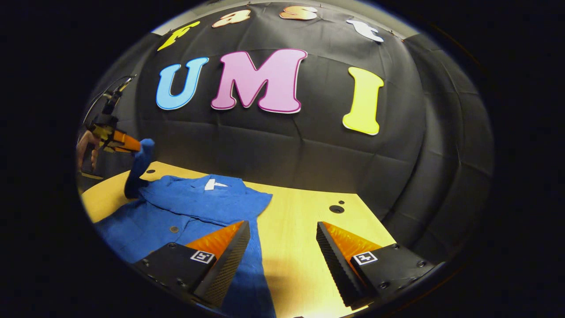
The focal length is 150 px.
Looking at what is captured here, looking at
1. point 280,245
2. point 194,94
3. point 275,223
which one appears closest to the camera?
point 280,245

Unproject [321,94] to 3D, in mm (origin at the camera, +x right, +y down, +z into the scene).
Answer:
(131, -271, 432)

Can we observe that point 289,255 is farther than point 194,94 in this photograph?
No

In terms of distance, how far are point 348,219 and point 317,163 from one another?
267 millimetres

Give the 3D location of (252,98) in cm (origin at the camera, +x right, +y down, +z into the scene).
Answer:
(-11.2, -25.7, 44.6)

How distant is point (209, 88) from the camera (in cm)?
43.7

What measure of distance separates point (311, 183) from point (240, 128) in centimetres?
38.0

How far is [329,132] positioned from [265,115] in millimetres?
241

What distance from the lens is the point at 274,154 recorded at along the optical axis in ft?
1.742

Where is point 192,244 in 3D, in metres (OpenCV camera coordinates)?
(-0.073, 0.075, 0.076)

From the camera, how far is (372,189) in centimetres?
55.9

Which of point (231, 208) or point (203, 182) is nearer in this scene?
point (231, 208)

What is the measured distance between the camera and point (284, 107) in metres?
0.452

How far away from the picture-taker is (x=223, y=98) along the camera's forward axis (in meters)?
0.450

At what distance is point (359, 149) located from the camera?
499mm

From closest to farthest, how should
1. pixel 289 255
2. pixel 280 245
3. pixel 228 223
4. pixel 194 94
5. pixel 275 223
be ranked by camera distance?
1. pixel 289 255
2. pixel 280 245
3. pixel 228 223
4. pixel 275 223
5. pixel 194 94

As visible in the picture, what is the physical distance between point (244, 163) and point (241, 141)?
0.101m

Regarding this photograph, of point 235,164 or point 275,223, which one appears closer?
point 275,223

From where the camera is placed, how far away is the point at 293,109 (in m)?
0.454

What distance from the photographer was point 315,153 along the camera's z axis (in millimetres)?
517

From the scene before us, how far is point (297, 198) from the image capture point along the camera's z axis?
481 millimetres

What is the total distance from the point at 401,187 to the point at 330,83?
0.657m

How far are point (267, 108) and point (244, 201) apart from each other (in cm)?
35.5
